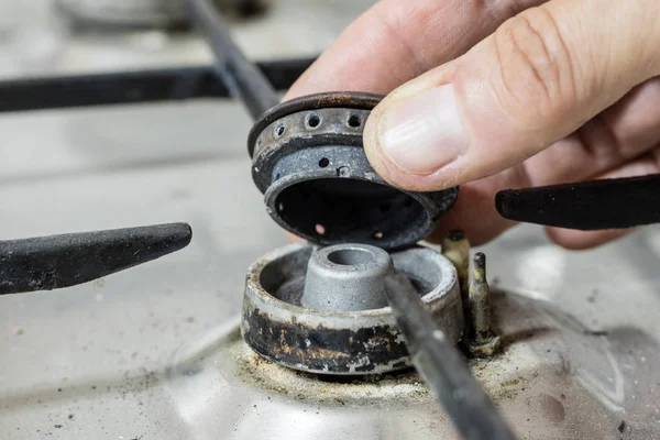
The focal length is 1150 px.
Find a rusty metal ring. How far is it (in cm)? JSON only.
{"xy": [312, 105], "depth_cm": 20.9}
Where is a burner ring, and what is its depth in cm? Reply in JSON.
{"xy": [340, 327], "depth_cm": 20.8}
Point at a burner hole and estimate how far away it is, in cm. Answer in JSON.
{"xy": [351, 256], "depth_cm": 22.9}
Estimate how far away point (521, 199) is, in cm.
22.5
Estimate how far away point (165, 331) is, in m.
0.252
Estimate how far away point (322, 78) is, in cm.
29.2
